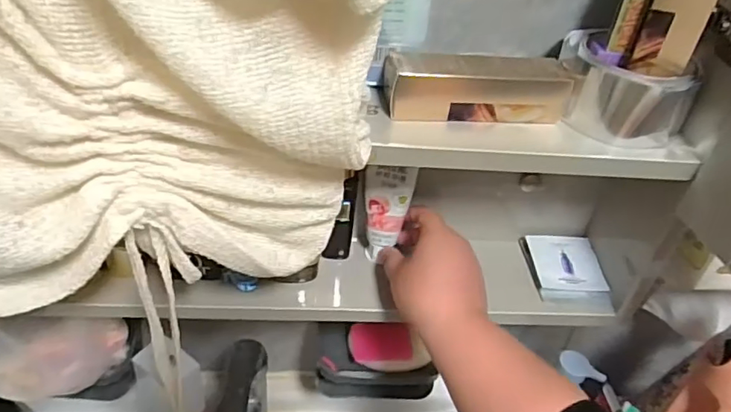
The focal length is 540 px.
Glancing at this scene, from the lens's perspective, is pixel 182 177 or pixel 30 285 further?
pixel 30 285

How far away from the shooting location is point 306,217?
0.34 m

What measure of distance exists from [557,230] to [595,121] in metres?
0.18

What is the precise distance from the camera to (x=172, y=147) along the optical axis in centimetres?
28.8

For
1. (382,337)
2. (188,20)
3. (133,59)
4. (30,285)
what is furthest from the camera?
(382,337)

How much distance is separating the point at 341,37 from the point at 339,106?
0.03 meters

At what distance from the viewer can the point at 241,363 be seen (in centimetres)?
53.6

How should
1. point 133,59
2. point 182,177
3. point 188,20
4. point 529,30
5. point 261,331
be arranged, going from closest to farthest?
point 188,20
point 133,59
point 182,177
point 529,30
point 261,331

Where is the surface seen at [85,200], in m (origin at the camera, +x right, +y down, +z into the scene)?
(-0.152, -0.003, 0.294)

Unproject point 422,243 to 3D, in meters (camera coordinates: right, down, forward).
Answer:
(0.044, 0.030, 0.421)

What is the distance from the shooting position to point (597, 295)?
1.612 ft

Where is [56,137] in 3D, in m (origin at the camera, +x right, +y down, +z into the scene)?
(-0.154, -0.034, 0.269)

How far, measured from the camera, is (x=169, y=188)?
301mm

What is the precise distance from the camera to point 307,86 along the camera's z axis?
0.831 feet

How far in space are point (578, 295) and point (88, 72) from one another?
42.9 cm

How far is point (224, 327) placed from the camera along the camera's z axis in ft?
2.08

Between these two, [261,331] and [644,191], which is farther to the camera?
[261,331]

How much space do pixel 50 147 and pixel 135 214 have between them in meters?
0.06

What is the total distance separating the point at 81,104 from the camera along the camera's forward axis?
0.862 feet

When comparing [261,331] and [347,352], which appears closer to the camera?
[347,352]

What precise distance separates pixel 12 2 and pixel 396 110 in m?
0.22

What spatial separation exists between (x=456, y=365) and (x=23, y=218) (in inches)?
10.91

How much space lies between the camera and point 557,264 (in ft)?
1.68
